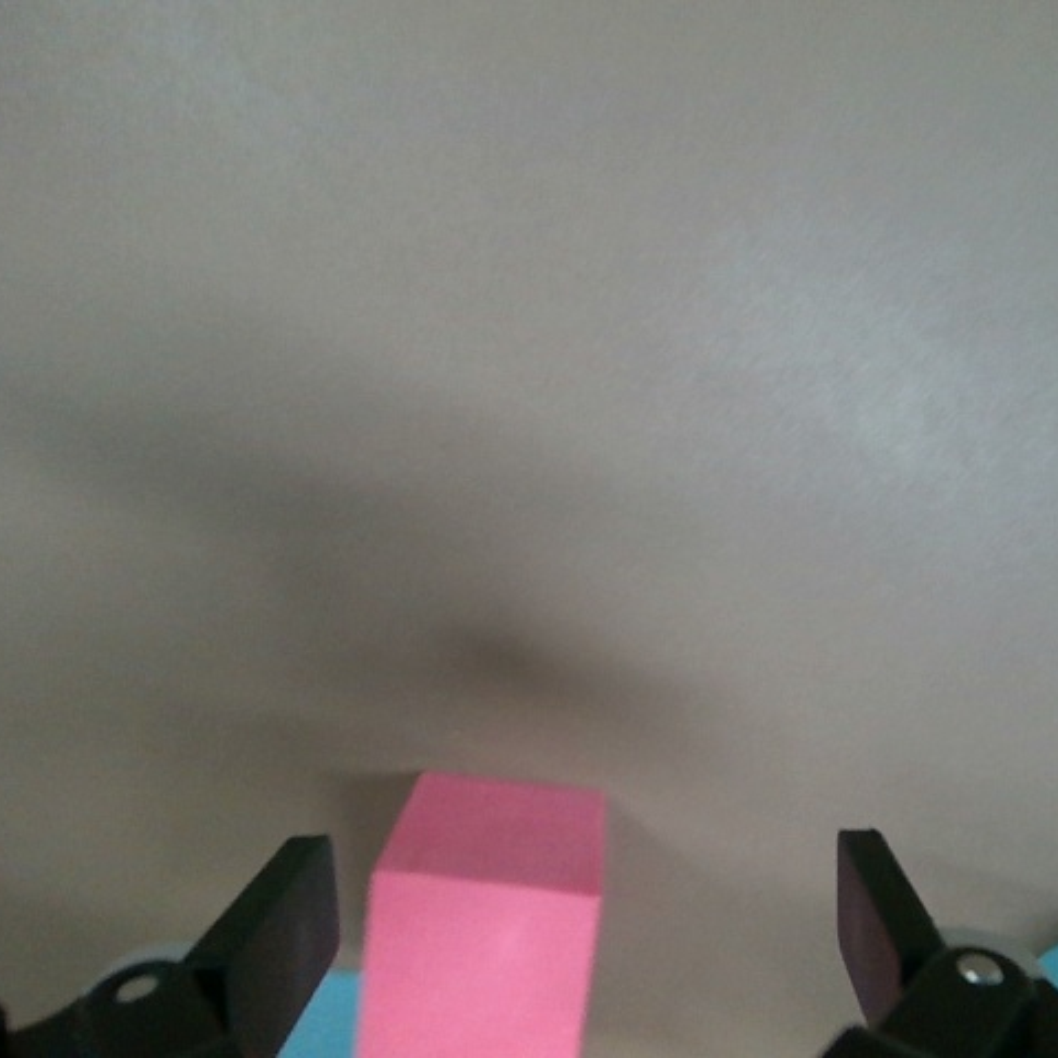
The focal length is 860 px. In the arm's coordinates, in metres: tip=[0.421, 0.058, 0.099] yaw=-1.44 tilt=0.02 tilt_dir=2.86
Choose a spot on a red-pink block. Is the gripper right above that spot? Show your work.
Red-pink block: at (490, 871)
Where the gripper would land: (609, 677)
Offset right in the picture ≈ -0.029 m
Offset up in the picture ≈ -0.035 m
Picture right, in the arm's axes = (cos(yaw), sin(yaw)) = (cos(-1.44), sin(-1.44)) = (0.130, -0.991)
Picture up, in the arm's axes = (-sin(yaw), cos(yaw)) = (0.991, 0.130)
Move = offset right × picture right + offset up × picture up = -0.029 × (0.130, -0.991) + (-0.035) × (0.991, 0.130) = (-0.038, 0.024) m
Target = tip + move = (0.421, 0.058) + (-0.038, 0.024) = (0.383, 0.082) m
Distance to move = √((-0.038)² + 0.024²) = 0.045 m
Lined up (within 0.02 m)? 0.045 ≥ 0.02, so no
